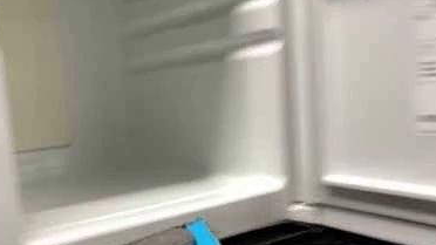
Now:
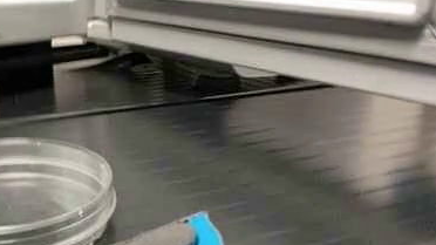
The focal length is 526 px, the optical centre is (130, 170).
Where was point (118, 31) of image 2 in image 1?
[324, 216]
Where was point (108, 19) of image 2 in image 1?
[312, 205]
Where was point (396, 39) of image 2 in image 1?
out of view
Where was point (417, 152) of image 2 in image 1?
out of view
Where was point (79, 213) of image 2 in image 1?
out of view
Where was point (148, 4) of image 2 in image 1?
[363, 195]
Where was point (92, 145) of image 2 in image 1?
out of view
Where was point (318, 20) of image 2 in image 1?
out of view
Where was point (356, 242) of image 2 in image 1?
out of view
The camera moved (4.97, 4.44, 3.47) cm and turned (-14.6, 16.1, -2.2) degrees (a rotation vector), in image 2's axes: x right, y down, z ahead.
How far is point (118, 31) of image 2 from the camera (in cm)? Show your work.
In image 1: (324, 216)
Lens distortion: small
With the camera's turn undone = (324, 216) rotated by (14.6, -16.1, 2.2) degrees = (169, 86)
Shift in y = 86 - 31 = 55 px
Pixels from centre = 86 - 170 = -84 px
Depth = (focal length * move down - pixels from centre * move ahead) / shift = (526 * 4.44 - (-84) * 3.47) / 55 = (2335.44 - (-291.48)) / 55 = 2626.92 / 55 = 47.8 cm
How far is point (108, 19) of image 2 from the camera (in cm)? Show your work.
In image 1: (312, 205)
Lens distortion: small
With the camera's turn undone = (312, 205) rotated by (14.6, -16.1, 2.2) degrees = (159, 75)
Shift in y = 75 - 19 = 56 px
Pixels from centre = 75 - 170 = -95 px
Depth = (focal length * move down - pixels from centre * move ahead) / shift = (526 * 4.44 - (-95) * 3.47) / 56 = (2335.44 - (-329.65)) / 56 = 2665.09 / 56 = 47.6 cm
